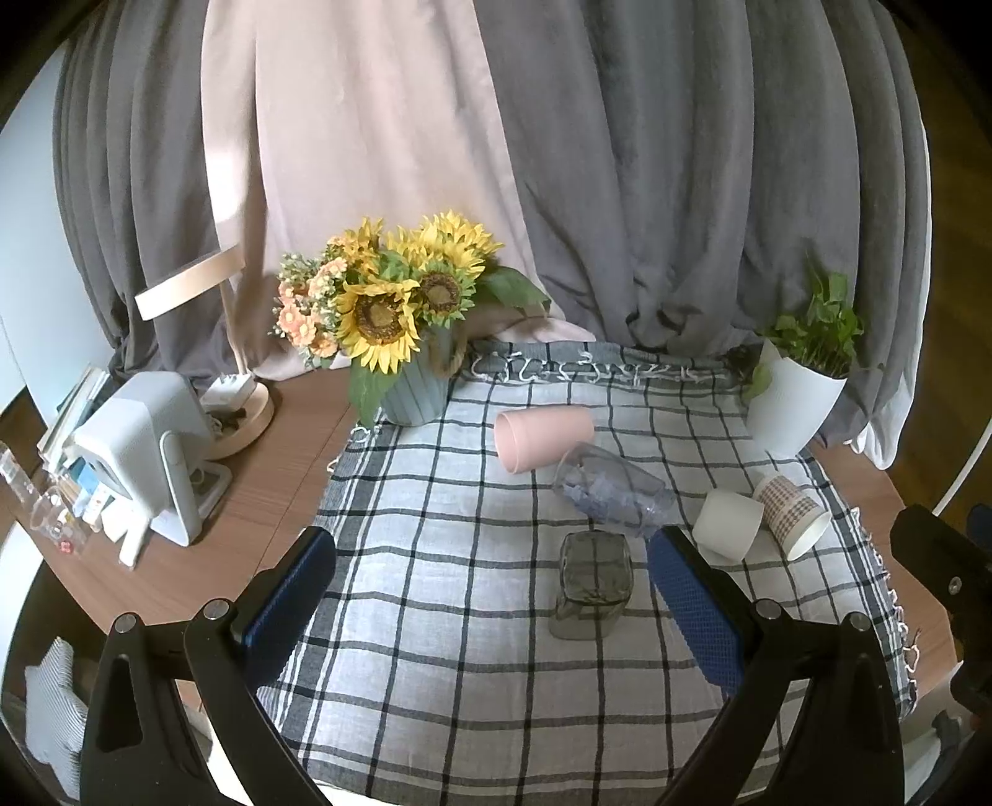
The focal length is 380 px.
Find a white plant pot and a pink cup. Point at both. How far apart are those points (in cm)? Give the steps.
White plant pot: pixel (793, 407), depth ≈ 39.1 cm
Pink cup: pixel (532, 438), depth ≈ 41.5 cm
Gap in the image plane ≈ 36.0 cm
Depth gap = 41.5 - 39.1 = 2.4 cm
Total distance = √(gap in the image plane² + depth gap²) = √(36.0² + 2.4²) = 36.1 cm
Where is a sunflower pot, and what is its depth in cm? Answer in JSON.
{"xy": [418, 395], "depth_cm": 49.1}
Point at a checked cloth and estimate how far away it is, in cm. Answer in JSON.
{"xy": [425, 684], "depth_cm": 26.3}
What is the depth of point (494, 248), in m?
0.429
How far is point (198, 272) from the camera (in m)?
0.332
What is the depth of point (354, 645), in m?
0.288
